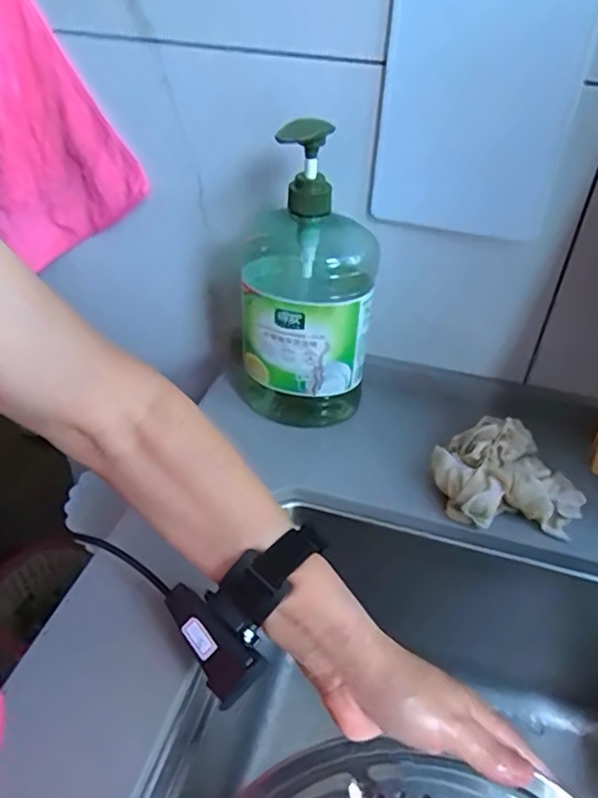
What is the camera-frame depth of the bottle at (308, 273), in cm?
54.7
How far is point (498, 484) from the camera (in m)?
0.49
